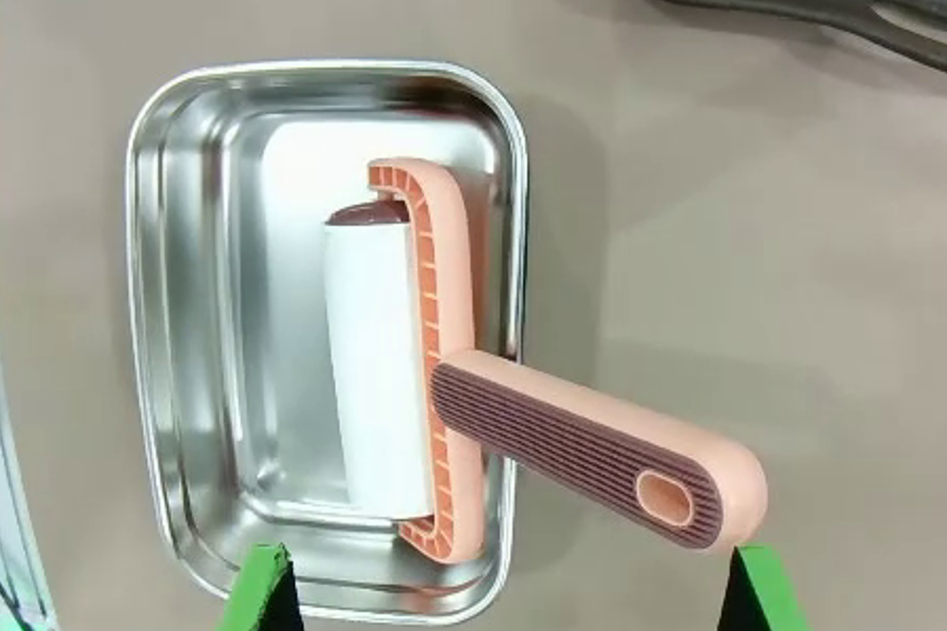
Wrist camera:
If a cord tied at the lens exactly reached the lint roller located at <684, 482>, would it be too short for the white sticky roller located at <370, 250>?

yes

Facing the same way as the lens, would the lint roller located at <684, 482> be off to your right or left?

right

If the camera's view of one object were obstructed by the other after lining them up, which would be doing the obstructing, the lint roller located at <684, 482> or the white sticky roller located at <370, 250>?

the lint roller

